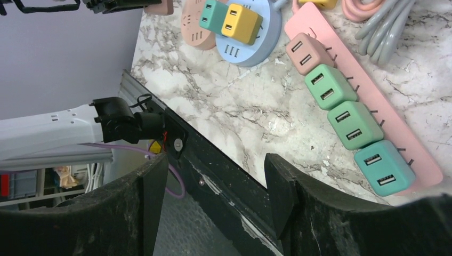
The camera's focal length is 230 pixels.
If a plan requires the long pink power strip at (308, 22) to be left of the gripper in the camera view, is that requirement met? no
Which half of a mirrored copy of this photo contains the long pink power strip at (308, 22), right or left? left
